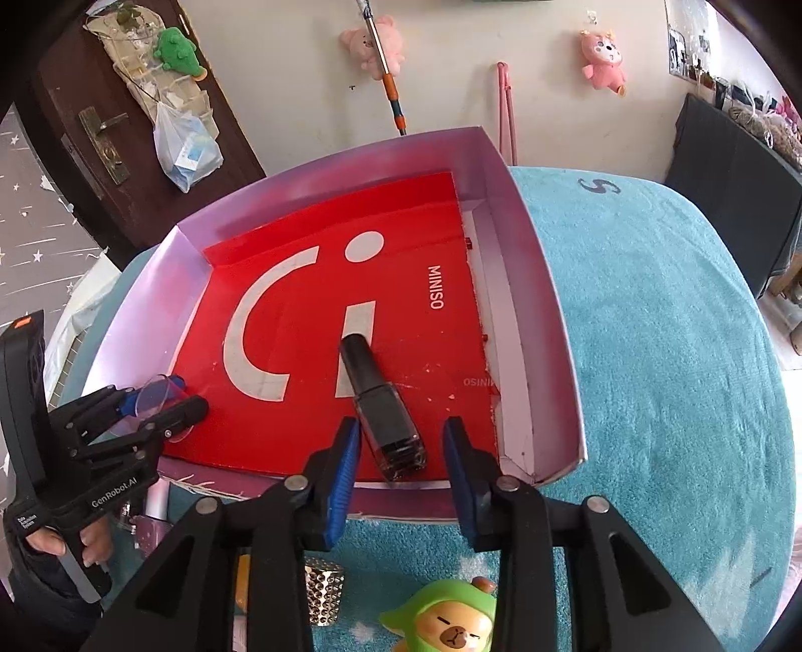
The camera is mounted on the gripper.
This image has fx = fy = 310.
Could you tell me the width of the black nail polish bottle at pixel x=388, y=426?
About 1.9 centimeters

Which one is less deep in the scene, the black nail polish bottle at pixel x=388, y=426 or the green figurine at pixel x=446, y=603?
The green figurine

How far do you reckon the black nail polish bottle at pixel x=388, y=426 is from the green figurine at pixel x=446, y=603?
About 7.4 centimeters

